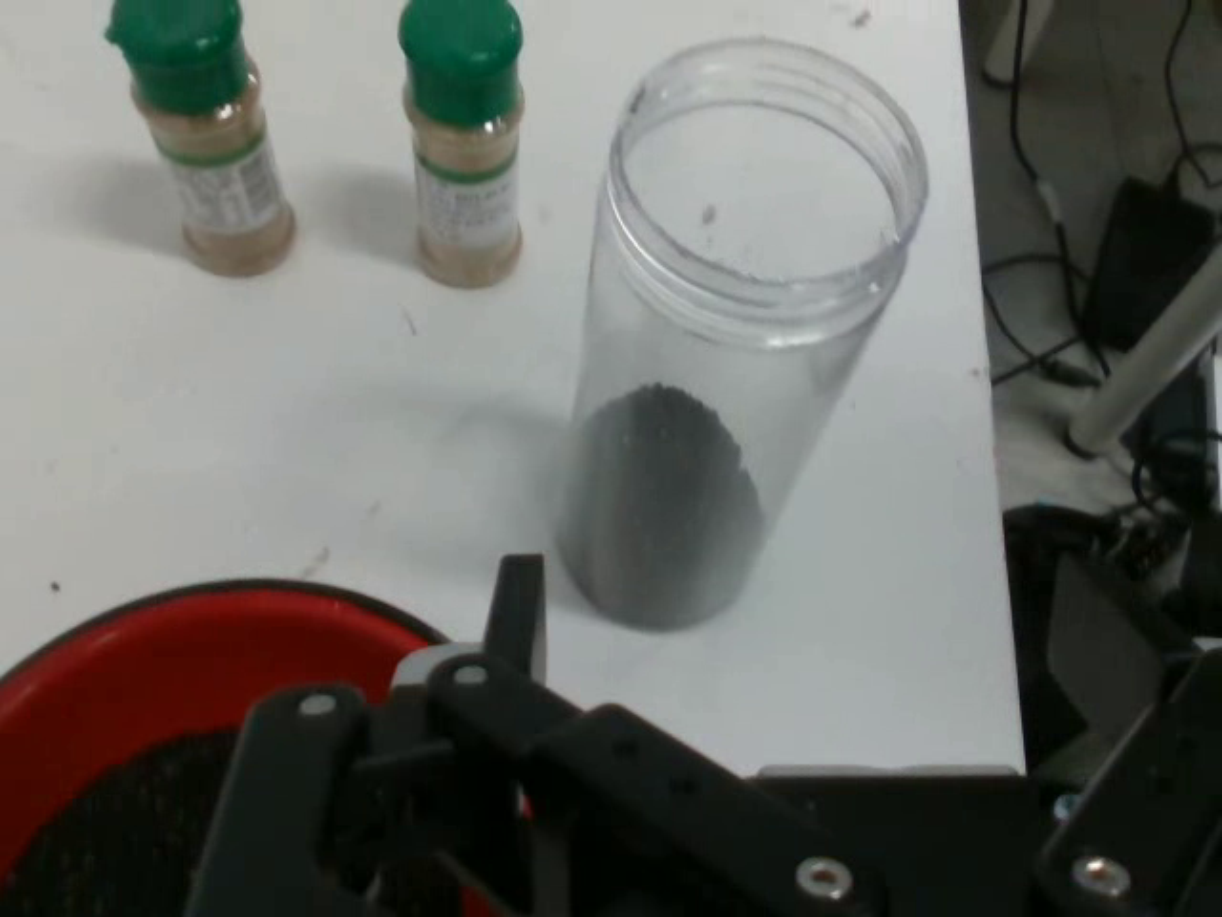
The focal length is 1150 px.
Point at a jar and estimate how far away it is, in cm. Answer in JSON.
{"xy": [760, 205], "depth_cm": 25.3}
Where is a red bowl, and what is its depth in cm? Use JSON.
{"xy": [176, 663], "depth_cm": 29.7}
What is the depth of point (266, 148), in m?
0.375
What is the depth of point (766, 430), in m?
0.255
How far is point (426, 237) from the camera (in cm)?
40.0
